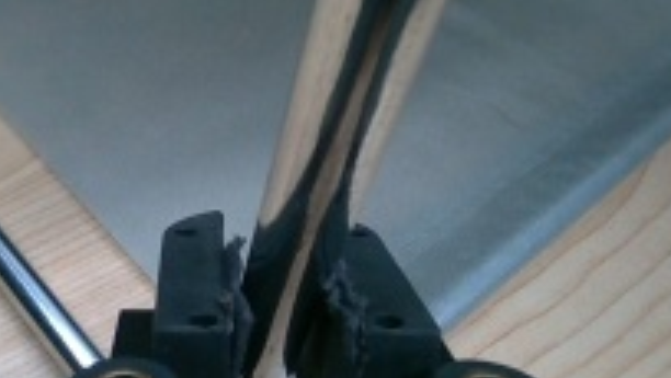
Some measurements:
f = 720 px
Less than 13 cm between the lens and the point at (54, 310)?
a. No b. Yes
a
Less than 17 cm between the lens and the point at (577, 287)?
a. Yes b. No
b
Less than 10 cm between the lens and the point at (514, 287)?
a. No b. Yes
a
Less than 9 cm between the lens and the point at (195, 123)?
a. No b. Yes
a
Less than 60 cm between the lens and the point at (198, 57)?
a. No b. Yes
b
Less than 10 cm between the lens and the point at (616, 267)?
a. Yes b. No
b
